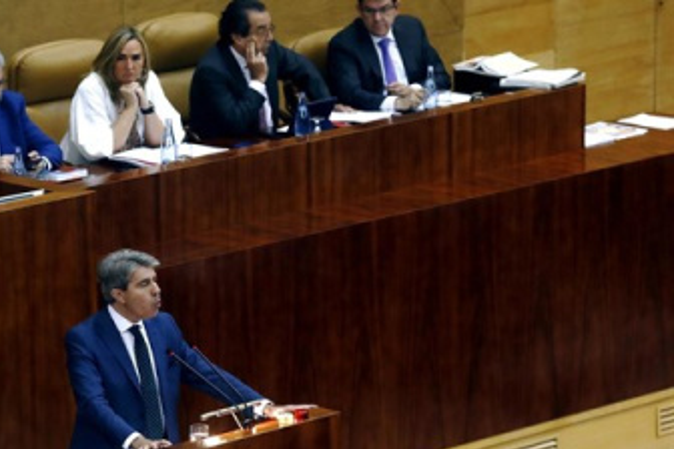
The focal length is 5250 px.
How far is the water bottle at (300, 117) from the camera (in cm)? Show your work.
Endpoints: (301, 92), (301, 136)
Real size ≈ 13.9 cm
Size in pixels = 136 − 92 = 44 px
Distance from the camera = focal length × real size / size in pixels = 5250 × 13.9 / 44 = 1658.5 cm
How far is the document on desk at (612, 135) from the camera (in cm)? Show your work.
Endpoints: (584, 144), (647, 129)
Real size ≈ 22.3 cm
Size in pixels = √((647 − 584)² + (144 − 129)²) = 65 px
Distance from the camera = focal length × real size / size in pixels = 5250 × 22.3 / 65 = 1801.2 cm
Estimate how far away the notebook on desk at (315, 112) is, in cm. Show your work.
Endpoints: (303, 93), (303, 136)
Real size ≈ 13.7 cm
Size in pixels = 136 − 93 = 43 px
Distance from the camera = focal length × real size / size in pixels = 5250 × 13.7 / 43 = 1672.7 cm
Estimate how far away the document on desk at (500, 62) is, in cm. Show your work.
Endpoints: (453, 67), (538, 63)
Real size ≈ 29.7 cm
Size in pixels = √((538 − 453)² + (67 − 63)²) = 85 px
Distance from the camera = focal length × real size / size in pixels = 5250 × 29.7 / 85 = 1834.4 cm
